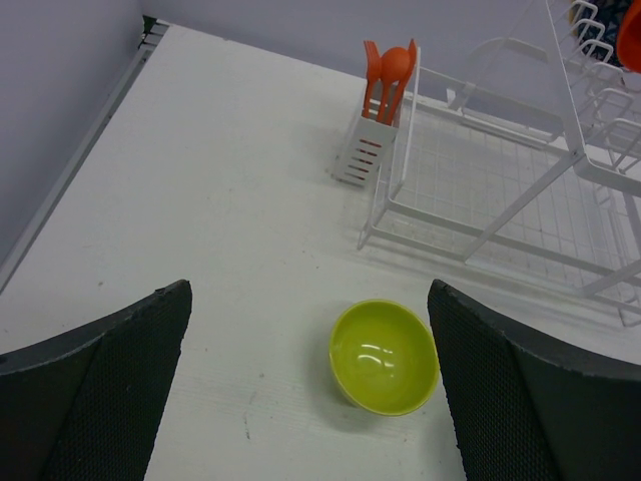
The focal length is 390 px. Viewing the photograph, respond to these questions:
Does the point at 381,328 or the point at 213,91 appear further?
the point at 213,91

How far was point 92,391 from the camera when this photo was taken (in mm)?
91

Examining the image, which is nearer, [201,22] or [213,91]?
[213,91]

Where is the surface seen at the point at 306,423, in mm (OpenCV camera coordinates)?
(-19, 174, 376)

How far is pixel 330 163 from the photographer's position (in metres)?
0.563

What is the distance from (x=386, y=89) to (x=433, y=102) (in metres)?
0.208

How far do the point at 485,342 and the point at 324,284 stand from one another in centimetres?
36.9

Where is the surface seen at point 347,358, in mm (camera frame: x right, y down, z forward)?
(21, 118, 402)

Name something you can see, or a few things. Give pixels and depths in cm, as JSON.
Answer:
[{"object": "green bowl", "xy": [384, 356], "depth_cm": 41.0}]

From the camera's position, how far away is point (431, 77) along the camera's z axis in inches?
22.83

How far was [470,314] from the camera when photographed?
10.5cm

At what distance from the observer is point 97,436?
0.092 metres

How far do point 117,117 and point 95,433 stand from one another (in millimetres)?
538

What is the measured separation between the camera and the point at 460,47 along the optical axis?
2.124 feet

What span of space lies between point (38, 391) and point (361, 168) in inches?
18.55

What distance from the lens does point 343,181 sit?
549 mm

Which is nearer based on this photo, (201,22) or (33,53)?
(33,53)

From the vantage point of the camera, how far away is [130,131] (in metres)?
0.519
